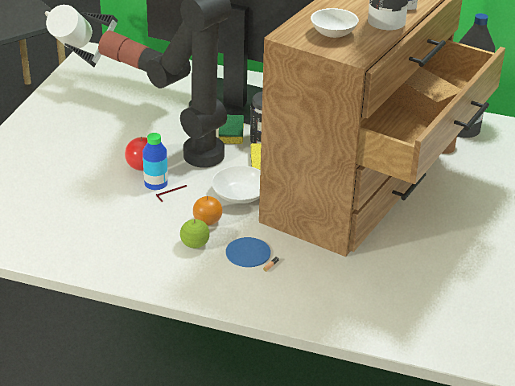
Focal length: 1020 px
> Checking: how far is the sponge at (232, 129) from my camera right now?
roughly 8.1 ft
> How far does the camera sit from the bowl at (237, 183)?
roughly 7.7 ft
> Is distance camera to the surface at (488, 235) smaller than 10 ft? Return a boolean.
true
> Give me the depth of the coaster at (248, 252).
roughly 7.0 ft
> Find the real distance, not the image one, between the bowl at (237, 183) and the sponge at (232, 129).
roughly 0.6 ft
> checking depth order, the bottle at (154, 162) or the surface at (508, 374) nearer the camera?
the surface at (508, 374)
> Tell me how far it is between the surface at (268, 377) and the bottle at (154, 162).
roughly 3.4 ft
